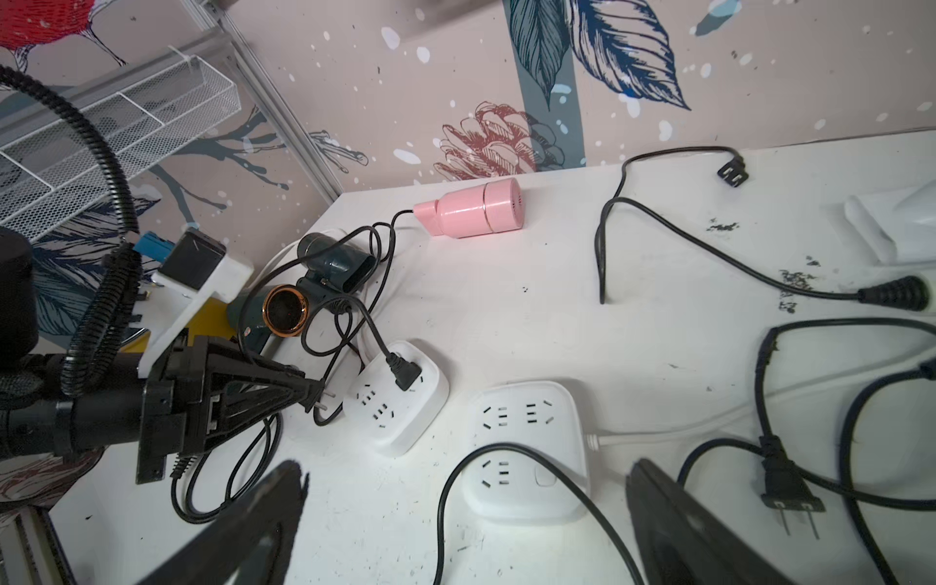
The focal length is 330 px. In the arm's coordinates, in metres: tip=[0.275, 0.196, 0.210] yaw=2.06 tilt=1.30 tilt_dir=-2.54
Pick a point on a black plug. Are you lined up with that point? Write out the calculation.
Black plug: at (404, 370)
Going straight down, the gripper lands at: (573, 583)
Gap right in the picture ≈ -0.131 m
Gap up in the picture ≈ 0.159 m
Picture right, in the arm's axes = (cos(yaw), sin(yaw)) = (cos(2.06), sin(2.06)) = (-0.470, 0.883)
Picture up, in the arm's axes = (-sin(yaw), cos(yaw)) = (-0.883, -0.470)
Move = gap right × picture right + gap up × picture up = -0.131 × (-0.470, 0.883) + 0.159 × (-0.883, -0.470) = (-0.079, -0.190) m
Target = tip + move = (0.275, 0.196) + (-0.079, -0.190) = (0.196, 0.006) m
Distance to move = √((-0.079)² + (-0.190)²) = 0.206 m
Lined up (within 0.02 m)? 0.206 ≥ 0.02, so no
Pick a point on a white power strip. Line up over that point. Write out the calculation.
White power strip: at (391, 415)
Going straight down, the gripper lands at: (573, 583)
Gap right in the picture ≈ -0.147 m
Gap up in the picture ≈ 0.121 m
Picture right, in the arm's axes = (cos(yaw), sin(yaw)) = (cos(2.06), sin(2.06)) = (-0.470, 0.883)
Picture up, in the arm's axes = (-sin(yaw), cos(yaw)) = (-0.883, -0.470)
Move = gap right × picture right + gap up × picture up = -0.147 × (-0.470, 0.883) + 0.121 × (-0.883, -0.470) = (-0.038, -0.187) m
Target = tip + move = (0.275, 0.196) + (-0.038, -0.187) = (0.237, 0.009) m
Distance to move = √((-0.038)² + (-0.187)²) = 0.191 m
Already lined up (within 0.02 m)? 0.191 ≥ 0.02, so no
